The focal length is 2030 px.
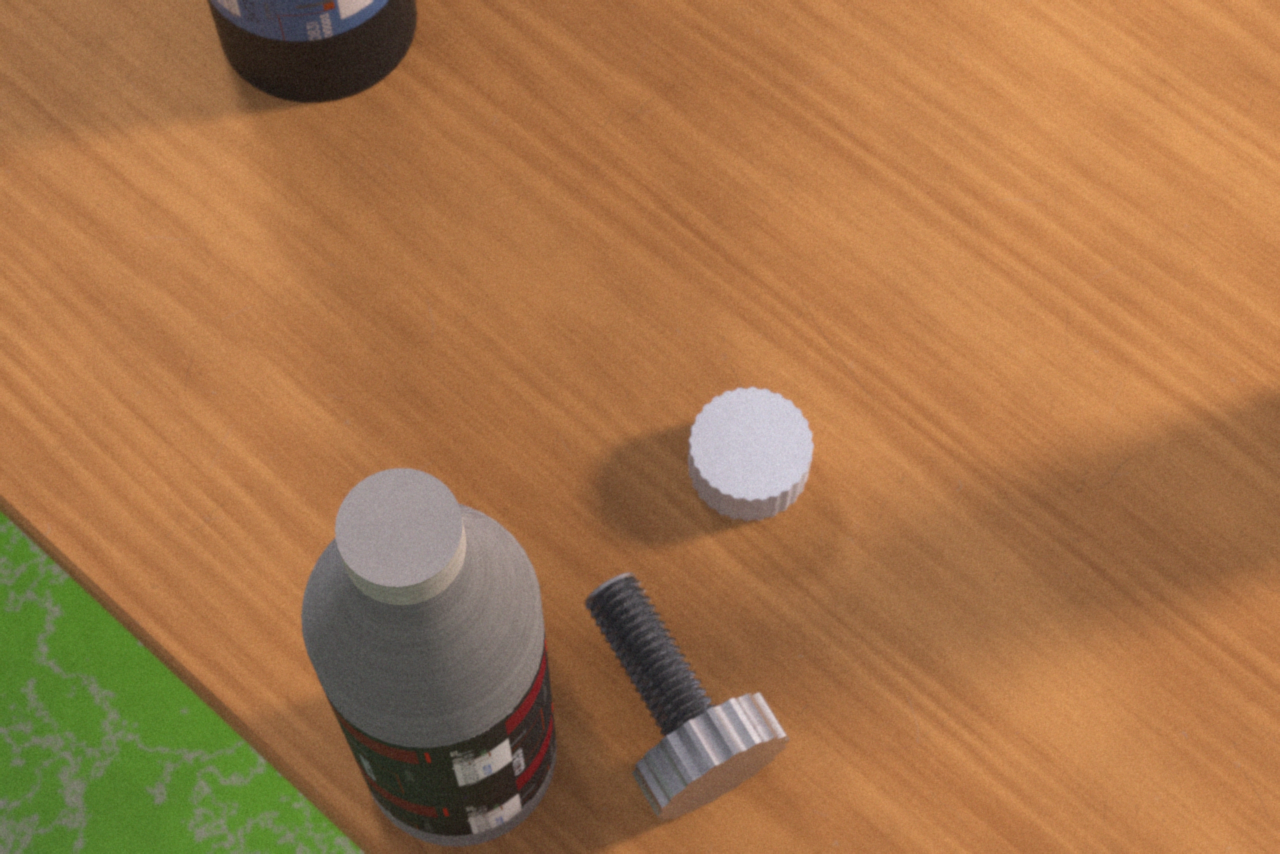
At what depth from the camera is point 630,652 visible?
0.64 metres

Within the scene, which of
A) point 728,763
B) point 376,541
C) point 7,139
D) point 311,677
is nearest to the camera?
point 376,541

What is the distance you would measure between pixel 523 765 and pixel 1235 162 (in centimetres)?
35.9

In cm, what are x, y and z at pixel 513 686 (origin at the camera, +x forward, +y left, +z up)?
(52.7, 3.3, -6.7)

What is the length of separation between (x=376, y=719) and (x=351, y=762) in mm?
143

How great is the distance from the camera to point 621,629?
64.3 cm

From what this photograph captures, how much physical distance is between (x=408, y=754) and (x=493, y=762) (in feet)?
0.11

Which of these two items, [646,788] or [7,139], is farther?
[7,139]

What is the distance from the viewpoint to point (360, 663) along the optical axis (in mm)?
509

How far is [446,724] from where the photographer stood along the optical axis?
52.1 centimetres

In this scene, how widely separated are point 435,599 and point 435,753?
0.225 ft

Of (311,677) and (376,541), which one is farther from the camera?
(311,677)

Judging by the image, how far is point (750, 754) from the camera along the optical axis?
2.041ft

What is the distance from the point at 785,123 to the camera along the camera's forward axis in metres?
0.76

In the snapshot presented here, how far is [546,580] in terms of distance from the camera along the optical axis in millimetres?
683

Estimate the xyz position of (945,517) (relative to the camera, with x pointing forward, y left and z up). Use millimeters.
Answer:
(694, -104, -31)

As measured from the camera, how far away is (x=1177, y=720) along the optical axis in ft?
2.18
